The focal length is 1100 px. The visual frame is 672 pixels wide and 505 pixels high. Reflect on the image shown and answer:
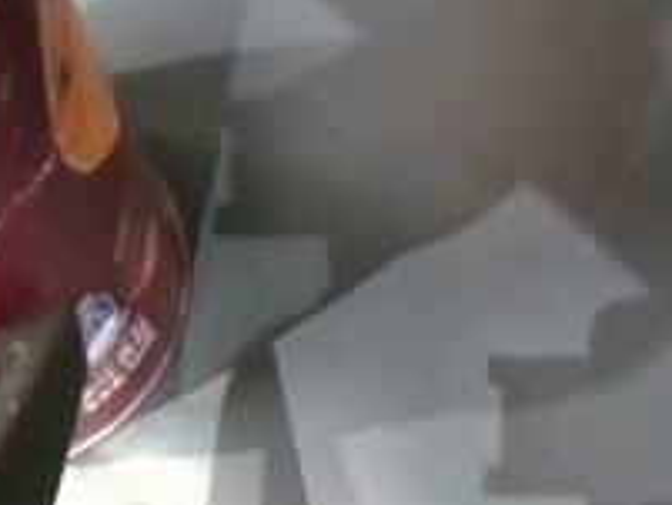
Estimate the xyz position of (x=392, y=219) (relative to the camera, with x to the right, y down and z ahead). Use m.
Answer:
(0.011, -0.006, 0.206)

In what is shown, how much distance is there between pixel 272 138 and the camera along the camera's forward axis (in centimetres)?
21.2

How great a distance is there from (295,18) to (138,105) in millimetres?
35

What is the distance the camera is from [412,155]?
8.31 inches

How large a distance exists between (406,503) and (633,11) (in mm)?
111

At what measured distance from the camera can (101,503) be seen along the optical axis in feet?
0.61

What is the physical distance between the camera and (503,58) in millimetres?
219

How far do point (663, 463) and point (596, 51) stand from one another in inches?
3.29

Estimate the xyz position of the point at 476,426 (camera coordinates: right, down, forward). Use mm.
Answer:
(25, 31, 192)

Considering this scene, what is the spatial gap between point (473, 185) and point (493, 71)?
2.5 centimetres

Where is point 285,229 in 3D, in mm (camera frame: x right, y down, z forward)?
(-9, -4, 205)

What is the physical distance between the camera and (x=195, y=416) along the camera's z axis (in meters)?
0.19

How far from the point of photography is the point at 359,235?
0.672ft

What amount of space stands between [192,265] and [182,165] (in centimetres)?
2.0

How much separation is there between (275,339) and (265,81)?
0.05m

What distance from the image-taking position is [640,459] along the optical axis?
0.19 metres

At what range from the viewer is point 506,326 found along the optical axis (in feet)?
0.65

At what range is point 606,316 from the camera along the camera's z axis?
0.20 meters
